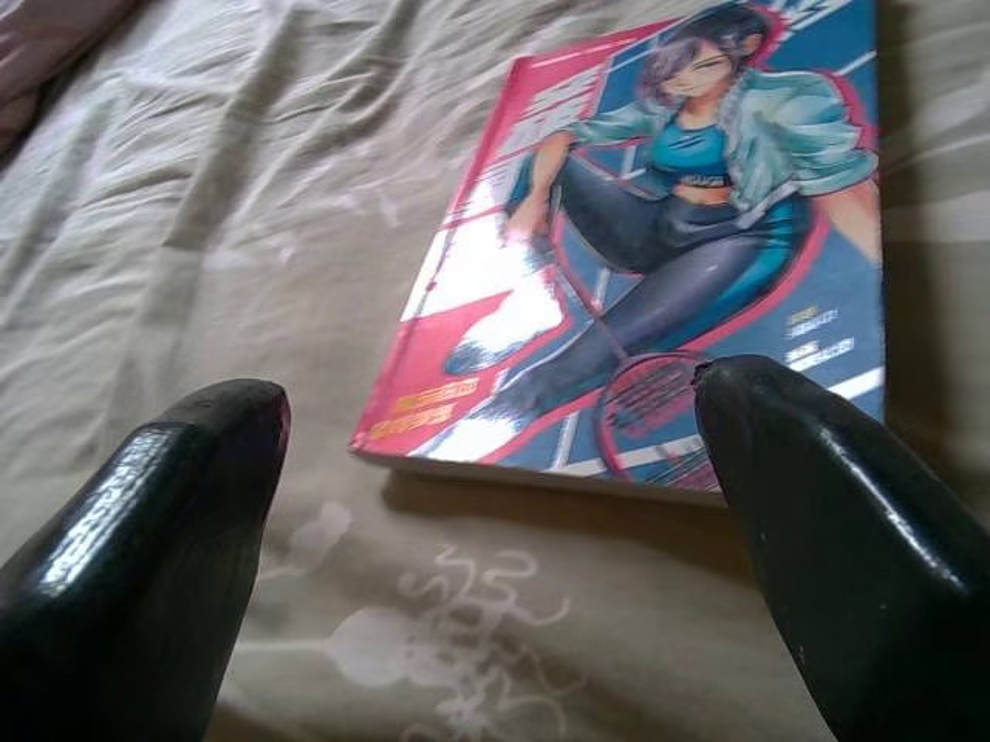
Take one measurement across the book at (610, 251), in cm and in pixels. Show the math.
Actual size ~ 14.4 cm
Opposite edges: (429, 251), (879, 251)
Size in pixels = 879 - 429 = 450 px
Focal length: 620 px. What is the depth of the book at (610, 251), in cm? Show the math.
Distance = focal length * actual size / size in pixels = 620 * 14.4 / 450 = 19.8 cm
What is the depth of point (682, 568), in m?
0.143
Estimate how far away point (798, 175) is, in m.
0.173
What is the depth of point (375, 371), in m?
0.225
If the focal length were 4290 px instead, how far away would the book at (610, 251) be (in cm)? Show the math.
Distance = focal length * actual size / size in pixels = 4290 * 14.4 / 450 = 137.3 cm
